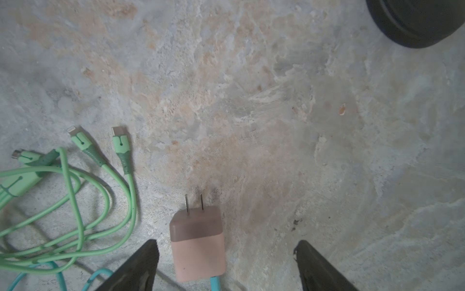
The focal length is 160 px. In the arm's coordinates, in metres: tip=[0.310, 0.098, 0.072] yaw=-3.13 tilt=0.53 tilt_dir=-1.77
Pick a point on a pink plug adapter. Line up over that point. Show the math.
Pink plug adapter: pixel (196, 226)
Spot straight below the gripper: (220, 224)
Error right in the image ~ -0.019 m
Error up in the image ~ -0.001 m
Image right, in the arm's axes = (cos(yaw), sin(yaw)) = (cos(-3.13), sin(-3.13)) = (-1.000, -0.012)
Image up, in the arm's axes = (-sin(yaw), cos(yaw)) = (0.012, -1.000)
Move = error right * image right + error up * image up = -0.019 * (-1.000, -0.012) + (-0.001) * (0.012, -1.000) = (0.019, 0.001) m
Target = tip + move = (0.310, 0.098) + (0.019, 0.001) = (0.329, 0.099) m
Length of the move = sqrt(0.019**2 + 0.001**2) = 0.019 m
Already lined up (within 0.02 m)? 0.019 < 0.02, so yes
